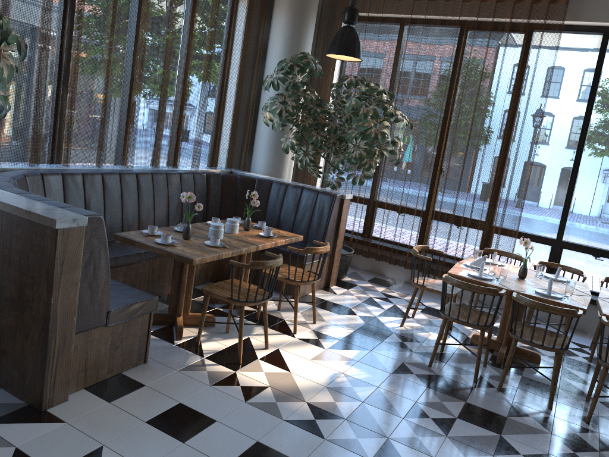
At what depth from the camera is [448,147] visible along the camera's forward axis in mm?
6654

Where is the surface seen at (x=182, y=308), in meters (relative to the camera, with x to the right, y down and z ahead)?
(-1.04, 0.87, 4.49)

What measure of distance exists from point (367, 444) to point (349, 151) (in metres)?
3.54

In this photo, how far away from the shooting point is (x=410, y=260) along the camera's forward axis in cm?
717

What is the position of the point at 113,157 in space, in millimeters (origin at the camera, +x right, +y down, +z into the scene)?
(-1956, -499, 5408)

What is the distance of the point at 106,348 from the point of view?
3462mm

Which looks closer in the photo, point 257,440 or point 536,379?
point 257,440

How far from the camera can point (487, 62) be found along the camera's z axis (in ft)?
21.2

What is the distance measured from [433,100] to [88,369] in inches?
203

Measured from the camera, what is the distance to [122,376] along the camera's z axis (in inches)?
141

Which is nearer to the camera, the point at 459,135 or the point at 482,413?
the point at 482,413

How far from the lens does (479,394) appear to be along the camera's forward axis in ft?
13.7

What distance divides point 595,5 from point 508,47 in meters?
1.00

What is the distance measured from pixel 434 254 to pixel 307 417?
12.9 feet

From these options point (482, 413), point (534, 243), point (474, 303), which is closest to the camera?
point (482, 413)

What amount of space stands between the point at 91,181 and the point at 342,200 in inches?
110

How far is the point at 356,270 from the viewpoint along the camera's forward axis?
24.4ft

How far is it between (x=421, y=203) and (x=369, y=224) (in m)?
0.79

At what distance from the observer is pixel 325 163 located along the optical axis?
753 cm

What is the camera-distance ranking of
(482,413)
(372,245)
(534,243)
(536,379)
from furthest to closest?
(372,245), (534,243), (536,379), (482,413)

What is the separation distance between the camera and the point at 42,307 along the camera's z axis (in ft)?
9.82

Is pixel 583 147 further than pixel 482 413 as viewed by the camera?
Yes

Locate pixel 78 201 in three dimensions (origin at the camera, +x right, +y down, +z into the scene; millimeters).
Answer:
(-2015, -41, 4704)
